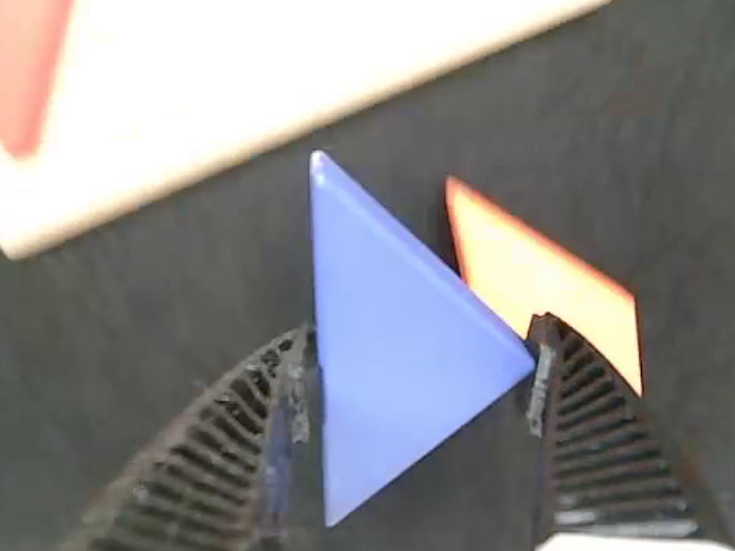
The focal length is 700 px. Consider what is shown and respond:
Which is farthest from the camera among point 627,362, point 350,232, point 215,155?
point 627,362

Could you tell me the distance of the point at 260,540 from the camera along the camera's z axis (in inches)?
3.40

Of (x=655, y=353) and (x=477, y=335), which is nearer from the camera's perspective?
(x=477, y=335)

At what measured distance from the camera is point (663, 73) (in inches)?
5.40

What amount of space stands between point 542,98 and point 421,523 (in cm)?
10.5

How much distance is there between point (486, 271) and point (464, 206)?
14 millimetres

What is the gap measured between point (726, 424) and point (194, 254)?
134 mm

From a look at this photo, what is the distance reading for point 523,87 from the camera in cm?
13.5

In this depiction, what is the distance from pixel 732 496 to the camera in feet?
0.599

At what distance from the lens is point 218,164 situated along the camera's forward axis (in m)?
0.134

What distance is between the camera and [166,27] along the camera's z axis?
0.407 feet

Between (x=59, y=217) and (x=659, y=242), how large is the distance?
0.403 feet

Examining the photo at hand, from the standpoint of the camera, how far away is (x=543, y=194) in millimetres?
145

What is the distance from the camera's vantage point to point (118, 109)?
0.421ft

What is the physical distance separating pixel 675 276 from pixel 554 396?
6.8 centimetres

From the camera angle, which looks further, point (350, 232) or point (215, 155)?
point (215, 155)

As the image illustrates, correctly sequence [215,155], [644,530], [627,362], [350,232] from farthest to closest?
[627,362] > [215,155] > [350,232] > [644,530]

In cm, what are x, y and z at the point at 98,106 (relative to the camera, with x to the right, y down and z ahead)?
(-4.8, -3.0, 12.8)

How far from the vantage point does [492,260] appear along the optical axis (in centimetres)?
14.1

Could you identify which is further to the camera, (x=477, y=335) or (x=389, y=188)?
(x=389, y=188)

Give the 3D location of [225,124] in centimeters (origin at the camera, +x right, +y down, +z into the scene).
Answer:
(-2.6, -2.8, 13.1)

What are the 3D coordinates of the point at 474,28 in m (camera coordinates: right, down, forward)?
(0.020, -0.045, 0.127)
